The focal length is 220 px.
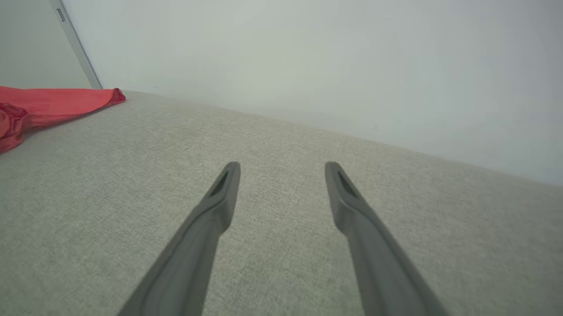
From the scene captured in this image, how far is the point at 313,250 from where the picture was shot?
15.1cm

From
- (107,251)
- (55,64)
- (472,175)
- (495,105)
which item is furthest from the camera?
(55,64)

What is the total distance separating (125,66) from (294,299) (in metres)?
0.849

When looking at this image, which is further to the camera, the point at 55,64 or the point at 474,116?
the point at 55,64

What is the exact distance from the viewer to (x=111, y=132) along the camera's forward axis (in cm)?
29.4

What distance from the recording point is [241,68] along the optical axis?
1.622 ft

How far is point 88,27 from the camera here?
26.36 inches

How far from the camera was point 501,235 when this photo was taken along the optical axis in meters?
0.160

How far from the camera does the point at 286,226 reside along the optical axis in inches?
6.60

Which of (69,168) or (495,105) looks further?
(495,105)

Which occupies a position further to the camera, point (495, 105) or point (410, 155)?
point (495, 105)

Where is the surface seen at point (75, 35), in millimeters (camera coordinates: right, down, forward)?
(-716, -419, 714)

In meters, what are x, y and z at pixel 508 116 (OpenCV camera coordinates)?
(0.365, -0.062, 0.324)

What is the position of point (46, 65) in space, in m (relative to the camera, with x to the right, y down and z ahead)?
(-0.771, -0.297, 0.668)

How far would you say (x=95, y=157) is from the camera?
244 mm

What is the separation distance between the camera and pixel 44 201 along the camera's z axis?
19.0cm

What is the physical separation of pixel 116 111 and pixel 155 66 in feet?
1.076

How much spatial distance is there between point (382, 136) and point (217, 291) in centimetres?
41.0

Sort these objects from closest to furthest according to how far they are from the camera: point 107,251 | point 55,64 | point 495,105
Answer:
1. point 107,251
2. point 495,105
3. point 55,64

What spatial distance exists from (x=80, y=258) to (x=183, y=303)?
154mm

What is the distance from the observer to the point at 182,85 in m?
0.611

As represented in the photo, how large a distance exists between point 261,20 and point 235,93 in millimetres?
178

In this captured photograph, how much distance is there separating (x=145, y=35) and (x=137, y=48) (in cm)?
6.6
